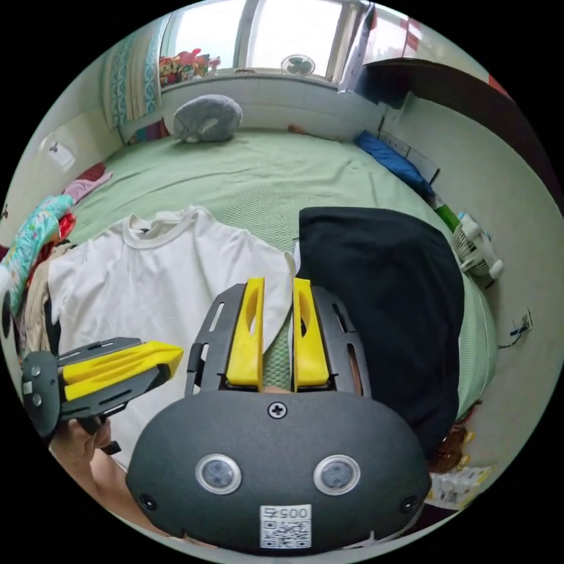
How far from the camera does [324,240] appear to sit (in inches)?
7.62

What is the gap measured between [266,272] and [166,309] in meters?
0.172

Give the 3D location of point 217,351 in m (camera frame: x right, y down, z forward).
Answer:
(-0.030, 0.030, 0.067)

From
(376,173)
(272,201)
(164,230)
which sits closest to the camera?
(164,230)

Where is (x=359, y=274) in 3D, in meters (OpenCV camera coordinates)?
(0.081, -0.011, 0.164)

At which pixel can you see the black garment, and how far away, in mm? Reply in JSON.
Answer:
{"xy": [382, 304], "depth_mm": 148}

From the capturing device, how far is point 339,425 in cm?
3.9

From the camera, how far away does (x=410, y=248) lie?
0.563 feet

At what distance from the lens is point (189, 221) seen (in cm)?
29.4

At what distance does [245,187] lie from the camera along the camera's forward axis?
0.382 meters

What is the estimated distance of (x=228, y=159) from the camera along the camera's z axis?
51.4 cm

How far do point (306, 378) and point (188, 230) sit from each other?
343mm

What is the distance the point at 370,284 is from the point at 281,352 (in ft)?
0.462

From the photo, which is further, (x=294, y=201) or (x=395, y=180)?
(x=395, y=180)

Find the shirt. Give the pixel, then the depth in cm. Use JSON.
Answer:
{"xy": [147, 282], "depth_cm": 23.0}

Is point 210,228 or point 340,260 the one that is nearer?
point 340,260

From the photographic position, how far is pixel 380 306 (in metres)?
0.147

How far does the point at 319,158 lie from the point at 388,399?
32.09 inches

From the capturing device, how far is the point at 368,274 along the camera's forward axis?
0.164 m
